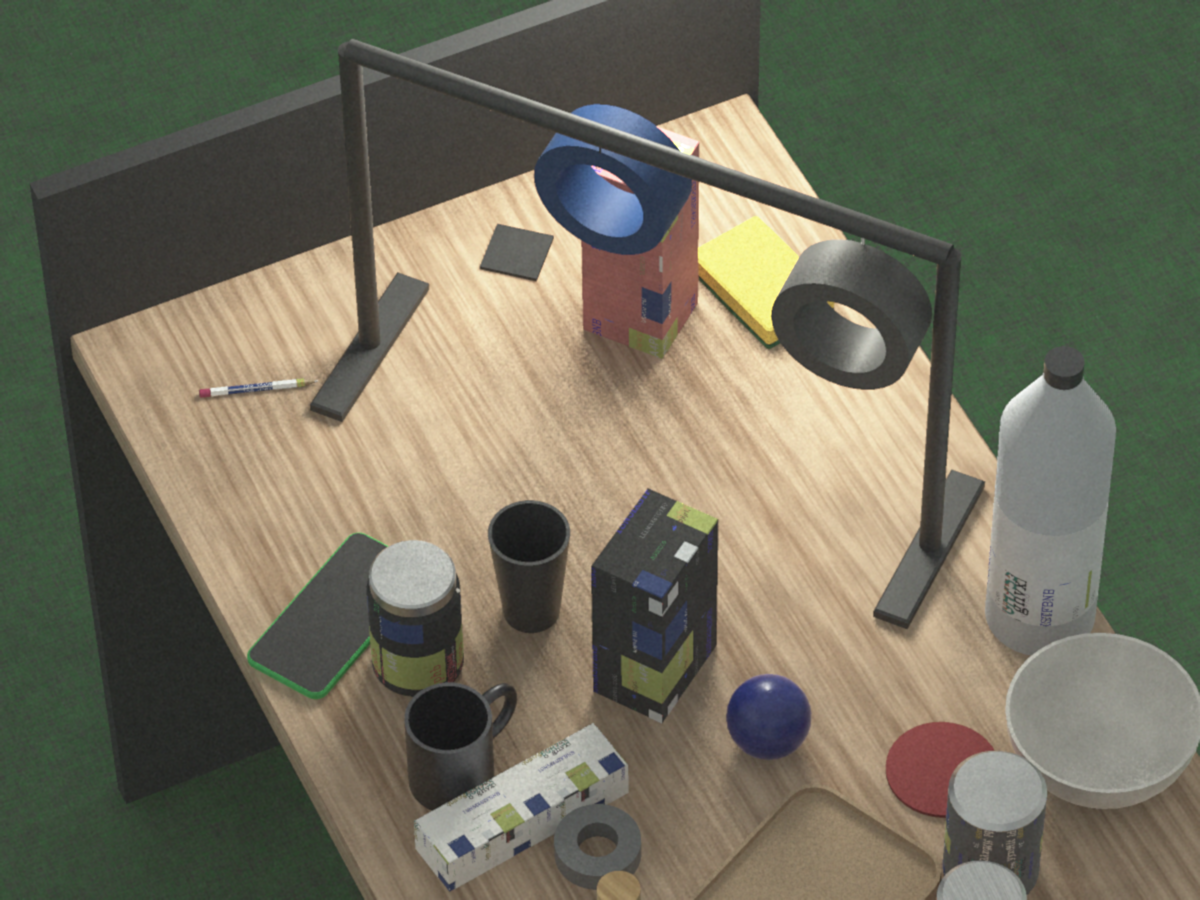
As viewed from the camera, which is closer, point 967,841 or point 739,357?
point 967,841

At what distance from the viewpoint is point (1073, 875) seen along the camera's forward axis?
381.7 centimetres

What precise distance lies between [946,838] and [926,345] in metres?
1.32

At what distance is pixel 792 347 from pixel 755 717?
0.29 metres

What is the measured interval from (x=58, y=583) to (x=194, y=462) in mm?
807

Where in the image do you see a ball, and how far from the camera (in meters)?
(768, 716), 3.840 meters

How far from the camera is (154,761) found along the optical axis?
15.290 ft

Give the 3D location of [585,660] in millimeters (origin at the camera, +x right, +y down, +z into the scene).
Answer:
(-12, 167, 3951)

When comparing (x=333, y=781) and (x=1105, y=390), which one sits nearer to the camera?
(x=333, y=781)

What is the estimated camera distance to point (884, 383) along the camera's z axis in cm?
380.3

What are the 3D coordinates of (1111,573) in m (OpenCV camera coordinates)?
(0.498, 0.120, 4.851)

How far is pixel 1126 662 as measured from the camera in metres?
3.89

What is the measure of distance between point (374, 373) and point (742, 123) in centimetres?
41.9

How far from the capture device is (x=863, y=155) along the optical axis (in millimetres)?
5201

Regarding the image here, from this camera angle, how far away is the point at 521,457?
4082 millimetres

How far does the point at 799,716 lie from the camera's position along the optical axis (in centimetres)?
384.9

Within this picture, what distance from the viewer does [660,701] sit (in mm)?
3889

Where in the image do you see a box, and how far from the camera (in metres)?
(519, 806), 3.816 metres

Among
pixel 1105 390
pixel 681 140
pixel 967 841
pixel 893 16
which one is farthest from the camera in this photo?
pixel 893 16
